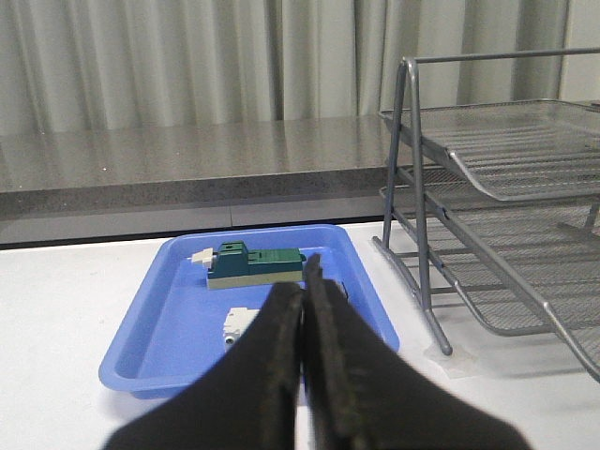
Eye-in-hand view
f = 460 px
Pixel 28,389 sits 0.42 meters from the camera.
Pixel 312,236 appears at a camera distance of 0.68 meters.
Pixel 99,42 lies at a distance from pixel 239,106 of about 0.40 meters.
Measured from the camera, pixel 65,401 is 0.41 meters away.
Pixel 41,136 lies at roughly 1.25 meters from the camera.
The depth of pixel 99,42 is 1.23 meters.
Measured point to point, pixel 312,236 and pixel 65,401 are 0.37 meters apart.
